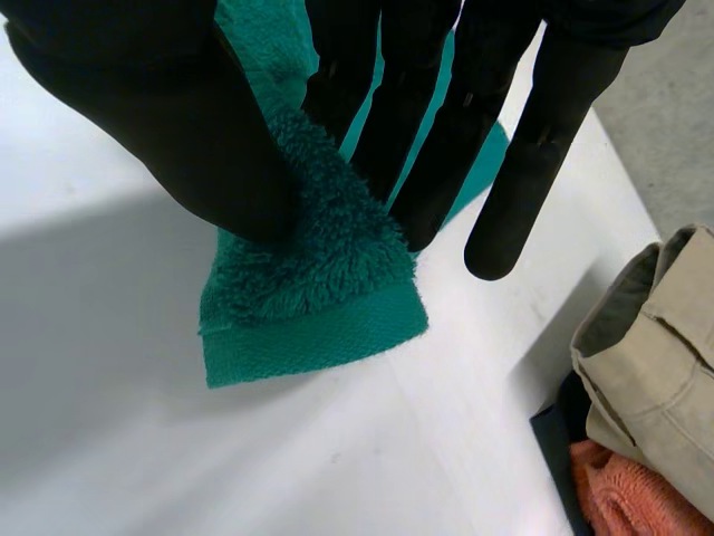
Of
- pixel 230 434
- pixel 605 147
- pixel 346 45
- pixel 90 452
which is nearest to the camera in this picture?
pixel 346 45

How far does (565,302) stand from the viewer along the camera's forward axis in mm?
367

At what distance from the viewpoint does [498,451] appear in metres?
0.264

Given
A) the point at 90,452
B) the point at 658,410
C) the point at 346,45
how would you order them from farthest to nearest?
the point at 658,410
the point at 90,452
the point at 346,45

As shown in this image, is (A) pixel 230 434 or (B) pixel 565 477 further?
(B) pixel 565 477

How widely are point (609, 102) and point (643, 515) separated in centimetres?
53.9

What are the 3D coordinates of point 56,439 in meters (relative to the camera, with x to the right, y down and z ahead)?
(-0.103, 0.061, 0.151)

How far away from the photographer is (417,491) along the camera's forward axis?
0.223m

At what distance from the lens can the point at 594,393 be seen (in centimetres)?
24.1

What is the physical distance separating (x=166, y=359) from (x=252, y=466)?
57mm

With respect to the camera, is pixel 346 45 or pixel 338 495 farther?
pixel 338 495

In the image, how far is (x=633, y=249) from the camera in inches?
20.21

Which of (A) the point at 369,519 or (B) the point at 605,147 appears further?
(B) the point at 605,147

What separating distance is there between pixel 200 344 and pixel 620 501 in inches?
9.70

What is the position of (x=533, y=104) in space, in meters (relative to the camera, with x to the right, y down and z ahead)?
(0.046, -0.041, 0.112)

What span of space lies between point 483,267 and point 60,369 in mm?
150

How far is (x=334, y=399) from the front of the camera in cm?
20.9

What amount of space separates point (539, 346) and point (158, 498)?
26.5 centimetres

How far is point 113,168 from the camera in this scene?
18.1 centimetres

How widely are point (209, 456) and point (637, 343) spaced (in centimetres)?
21.2

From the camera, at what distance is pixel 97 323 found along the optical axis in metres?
0.165

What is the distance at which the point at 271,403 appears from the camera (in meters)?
0.192

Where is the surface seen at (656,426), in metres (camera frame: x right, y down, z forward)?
(0.157, 0.084, 0.225)
